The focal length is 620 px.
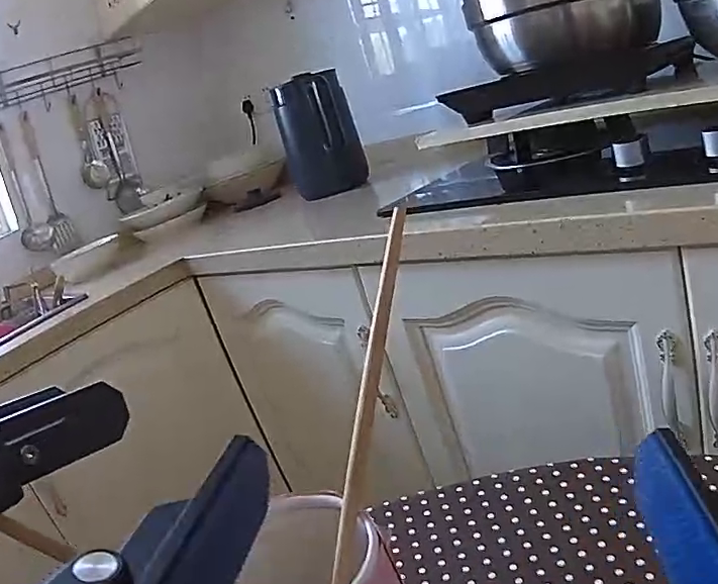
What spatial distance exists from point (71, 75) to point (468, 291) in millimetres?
1278

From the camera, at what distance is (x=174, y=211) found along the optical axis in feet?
4.708

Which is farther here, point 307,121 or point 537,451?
point 307,121

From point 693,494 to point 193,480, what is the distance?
1076 mm

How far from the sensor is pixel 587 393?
63.2 centimetres

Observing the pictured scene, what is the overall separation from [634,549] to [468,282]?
0.417m

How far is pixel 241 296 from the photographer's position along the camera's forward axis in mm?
1000

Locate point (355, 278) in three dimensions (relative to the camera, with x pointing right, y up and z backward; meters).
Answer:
(-0.004, 0.017, -0.794)

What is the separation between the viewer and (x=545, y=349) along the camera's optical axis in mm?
646

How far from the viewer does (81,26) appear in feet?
4.711

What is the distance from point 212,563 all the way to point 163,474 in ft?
3.325

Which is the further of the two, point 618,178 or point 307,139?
point 307,139

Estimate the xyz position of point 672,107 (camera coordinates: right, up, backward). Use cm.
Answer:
(33.9, 20.5, -60.3)

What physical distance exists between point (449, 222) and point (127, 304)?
58.1cm

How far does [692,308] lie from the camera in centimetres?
50.8

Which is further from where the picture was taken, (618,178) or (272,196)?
(272,196)

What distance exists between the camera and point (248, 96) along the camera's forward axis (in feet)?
5.521

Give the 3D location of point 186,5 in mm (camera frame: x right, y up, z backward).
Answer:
(-463, 720, -1438)

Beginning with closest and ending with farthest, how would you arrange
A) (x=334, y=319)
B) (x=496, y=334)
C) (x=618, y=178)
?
(x=618, y=178), (x=496, y=334), (x=334, y=319)

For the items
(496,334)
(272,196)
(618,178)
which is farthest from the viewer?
(272,196)

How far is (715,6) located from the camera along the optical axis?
0.535 metres

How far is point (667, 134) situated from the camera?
62.1 cm

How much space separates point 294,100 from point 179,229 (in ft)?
1.640
